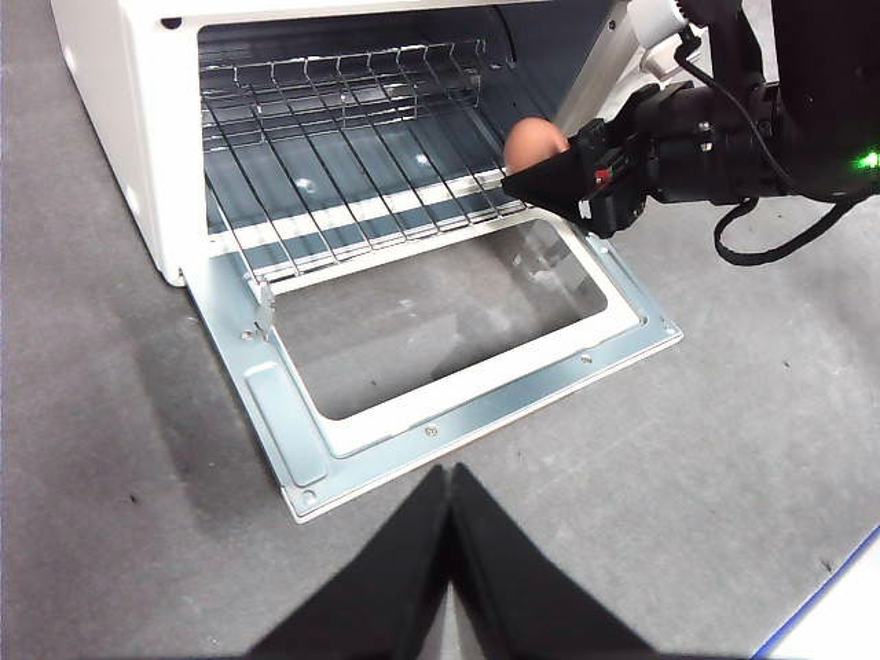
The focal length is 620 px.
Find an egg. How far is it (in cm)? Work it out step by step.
Location: (535, 142)
Edge pixels: (503, 153), (558, 128)
Size in the image = √((558 − 503)² + (153 − 128)²) = 60 px
Real size ≈ 4.1 cm
Distance = focal length × real size ÷ size in the image = 620 × 4.1 ÷ 60 = 42.4 cm
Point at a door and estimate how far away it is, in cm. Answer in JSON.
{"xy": [454, 414], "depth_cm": 37.0}
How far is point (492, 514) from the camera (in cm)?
9.5
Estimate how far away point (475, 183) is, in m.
0.458
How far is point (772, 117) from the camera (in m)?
0.310
